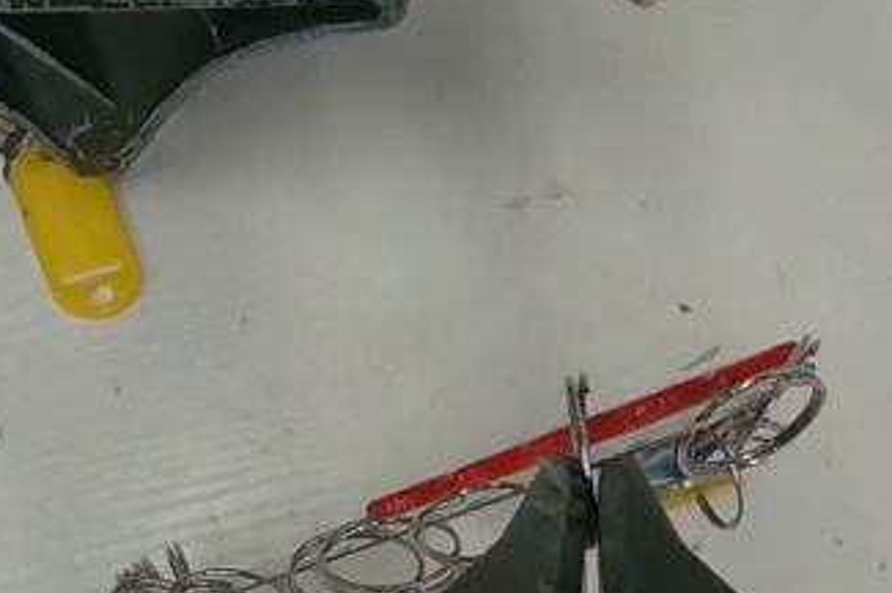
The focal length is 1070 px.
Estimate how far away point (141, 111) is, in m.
0.238
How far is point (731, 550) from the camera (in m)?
0.318
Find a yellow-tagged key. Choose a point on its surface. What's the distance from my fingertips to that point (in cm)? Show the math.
Where the fingertips would meet: pixel (594, 477), depth: about 14.9 cm
Yellow-tagged key: pixel (86, 253), depth: about 27.5 cm
Forward = object depth - fingertip depth = 27.5 - 14.9 = 12.6 cm
Right of the fingertips: about -13.3 cm
Down from the fingertips: about -4.3 cm
Total distance = sqrt(forward^2 + right^2 + down^2) = sqrt(12.6^2 + (-13.3)^2 + (-4.3)^2) = 18.8 cm
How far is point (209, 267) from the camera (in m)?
0.288
